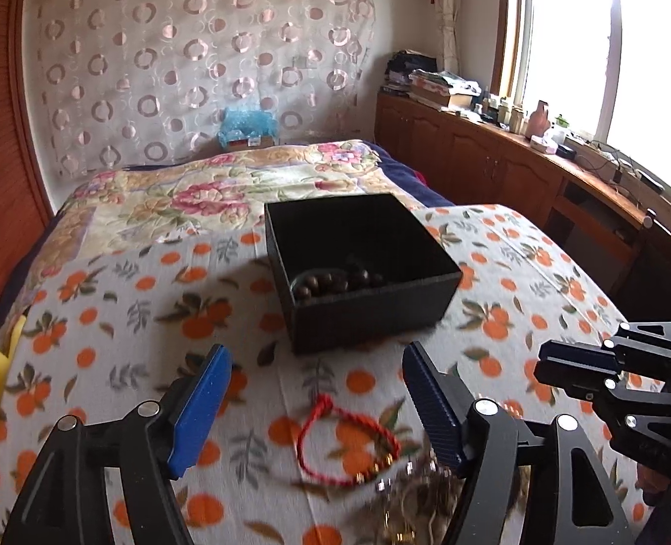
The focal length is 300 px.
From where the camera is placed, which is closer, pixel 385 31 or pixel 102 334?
pixel 102 334

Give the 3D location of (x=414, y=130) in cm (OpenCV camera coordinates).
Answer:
(52.5, -92.4, 178.8)

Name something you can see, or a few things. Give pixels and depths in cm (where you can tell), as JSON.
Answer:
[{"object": "orange-print cloth", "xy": [131, 309], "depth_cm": 22.3}, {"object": "red cord bracelet", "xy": [348, 442]}, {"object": "bed", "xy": [200, 190], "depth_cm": 101.5}, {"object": "black box", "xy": [358, 270]}]

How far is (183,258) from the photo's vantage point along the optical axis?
0.917 feet

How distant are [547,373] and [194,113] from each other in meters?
2.07

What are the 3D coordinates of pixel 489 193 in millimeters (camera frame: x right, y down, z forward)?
(803, -405, 1398)

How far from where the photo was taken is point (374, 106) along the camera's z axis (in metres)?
2.03

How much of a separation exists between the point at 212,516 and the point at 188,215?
35.64 inches

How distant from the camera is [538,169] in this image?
1.08m

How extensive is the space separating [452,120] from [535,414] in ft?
5.54

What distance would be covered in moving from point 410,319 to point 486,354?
76 mm

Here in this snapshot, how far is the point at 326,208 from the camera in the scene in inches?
10.98

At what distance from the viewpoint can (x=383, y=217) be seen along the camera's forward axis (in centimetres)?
29.9

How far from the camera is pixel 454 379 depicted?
0.09 m

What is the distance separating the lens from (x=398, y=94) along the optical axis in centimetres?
185.7

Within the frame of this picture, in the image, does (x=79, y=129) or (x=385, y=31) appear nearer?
(x=79, y=129)

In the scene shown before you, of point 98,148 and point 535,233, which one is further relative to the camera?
point 98,148

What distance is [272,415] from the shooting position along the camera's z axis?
0.17 meters
